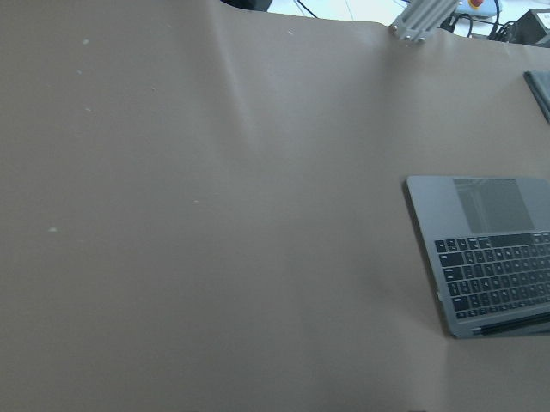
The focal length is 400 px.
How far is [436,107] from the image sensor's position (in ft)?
2.084

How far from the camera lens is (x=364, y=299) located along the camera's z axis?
17.79 inches

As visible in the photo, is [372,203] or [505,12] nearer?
[372,203]

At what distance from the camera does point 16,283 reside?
33.0cm

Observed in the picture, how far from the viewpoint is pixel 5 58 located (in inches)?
15.68

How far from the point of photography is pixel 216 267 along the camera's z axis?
400mm

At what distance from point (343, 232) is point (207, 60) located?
10.60 inches

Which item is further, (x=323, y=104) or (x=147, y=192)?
(x=323, y=104)

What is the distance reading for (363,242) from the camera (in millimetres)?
482

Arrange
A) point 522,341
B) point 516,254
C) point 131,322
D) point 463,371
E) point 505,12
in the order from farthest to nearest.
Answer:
point 505,12
point 516,254
point 522,341
point 463,371
point 131,322

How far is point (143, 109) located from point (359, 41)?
0.366 meters

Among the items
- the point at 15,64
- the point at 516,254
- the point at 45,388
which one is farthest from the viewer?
the point at 516,254

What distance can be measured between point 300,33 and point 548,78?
0.549 metres

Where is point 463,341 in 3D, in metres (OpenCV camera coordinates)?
(0.228, 0.161, 0.484)

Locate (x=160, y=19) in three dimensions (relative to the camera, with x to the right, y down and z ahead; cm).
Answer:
(-14.2, -23.3, 49.1)

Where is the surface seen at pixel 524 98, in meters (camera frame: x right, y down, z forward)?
(0.469, -0.208, 0.750)

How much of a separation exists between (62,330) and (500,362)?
19.36 inches

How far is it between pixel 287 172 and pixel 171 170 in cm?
13.6

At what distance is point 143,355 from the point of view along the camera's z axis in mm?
346

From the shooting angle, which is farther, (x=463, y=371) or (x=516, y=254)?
(x=516, y=254)

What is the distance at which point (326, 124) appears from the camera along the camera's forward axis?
1.744ft

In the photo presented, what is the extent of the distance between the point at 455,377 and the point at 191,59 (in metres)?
0.489

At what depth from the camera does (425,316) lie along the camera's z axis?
18.74 inches
